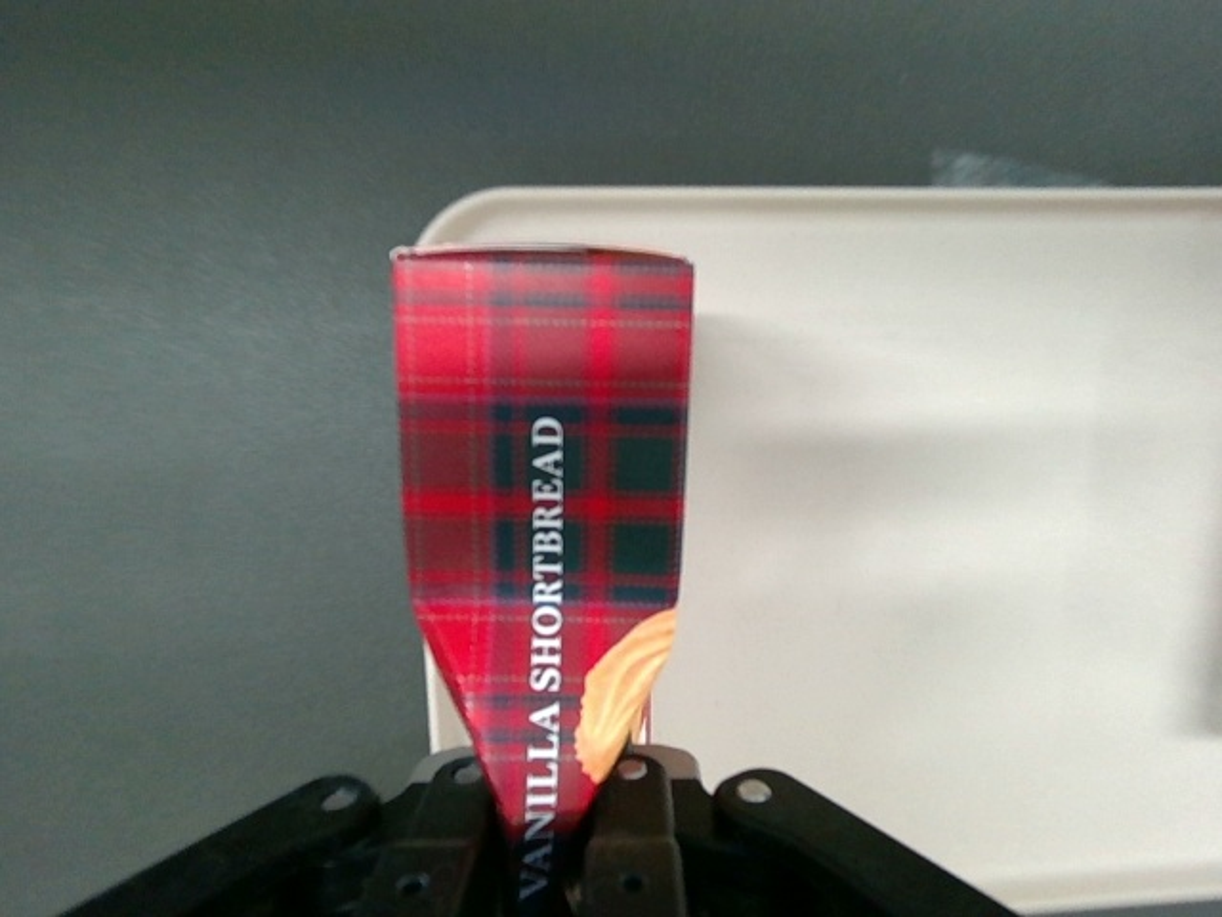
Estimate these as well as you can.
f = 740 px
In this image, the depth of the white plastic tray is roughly 27.1cm.
